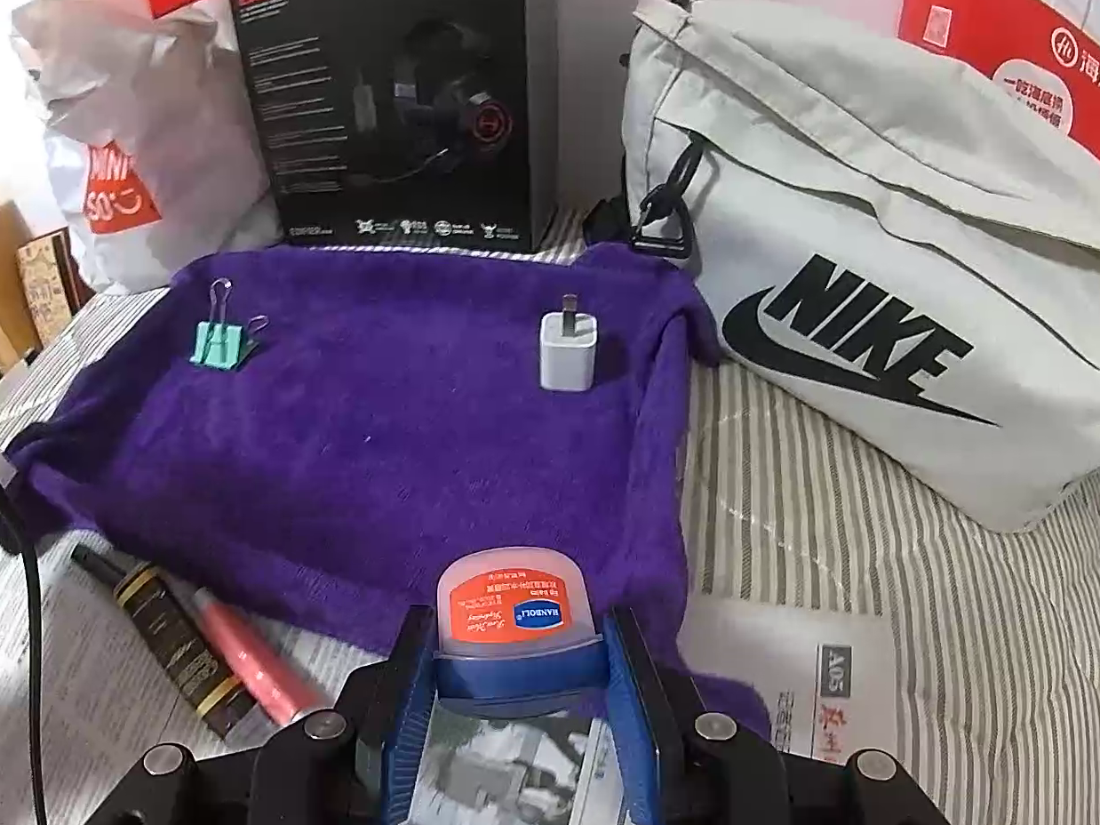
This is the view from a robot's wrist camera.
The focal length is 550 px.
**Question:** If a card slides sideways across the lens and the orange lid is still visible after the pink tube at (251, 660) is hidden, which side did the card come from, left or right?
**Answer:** Left.

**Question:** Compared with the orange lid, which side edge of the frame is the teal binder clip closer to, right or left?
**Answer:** Left.

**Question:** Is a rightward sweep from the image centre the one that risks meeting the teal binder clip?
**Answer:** No.

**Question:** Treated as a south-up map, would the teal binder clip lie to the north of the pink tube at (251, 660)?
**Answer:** No.

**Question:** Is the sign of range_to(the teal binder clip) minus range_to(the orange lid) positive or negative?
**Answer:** Positive.

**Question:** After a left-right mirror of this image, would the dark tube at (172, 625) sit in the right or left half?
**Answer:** Right.

